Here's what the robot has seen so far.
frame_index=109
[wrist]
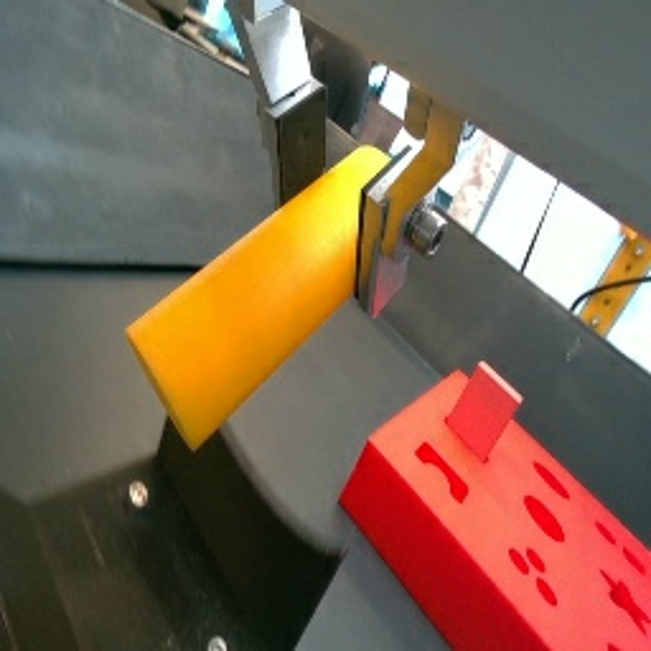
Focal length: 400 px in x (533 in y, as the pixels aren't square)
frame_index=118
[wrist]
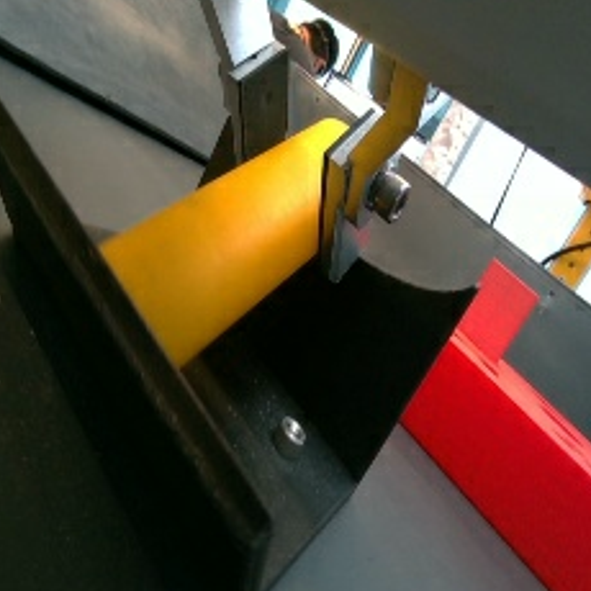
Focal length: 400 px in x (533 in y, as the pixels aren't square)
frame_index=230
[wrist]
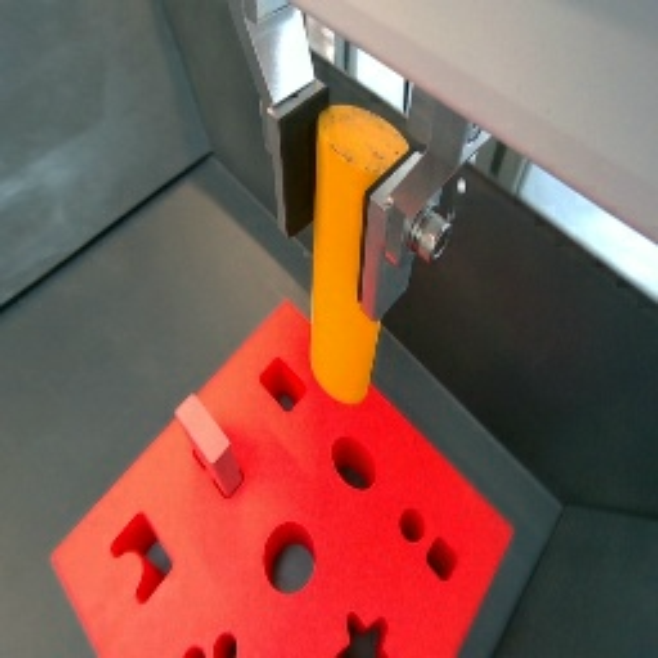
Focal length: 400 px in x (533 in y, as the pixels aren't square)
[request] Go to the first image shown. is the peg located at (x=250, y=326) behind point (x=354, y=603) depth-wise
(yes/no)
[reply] No
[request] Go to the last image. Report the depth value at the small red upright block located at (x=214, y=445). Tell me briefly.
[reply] I'd estimate 25.5cm.
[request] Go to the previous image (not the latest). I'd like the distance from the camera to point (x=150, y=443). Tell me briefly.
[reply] 7.7cm.
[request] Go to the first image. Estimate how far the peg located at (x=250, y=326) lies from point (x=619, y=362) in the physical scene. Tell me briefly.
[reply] My estimate is 52.0cm.
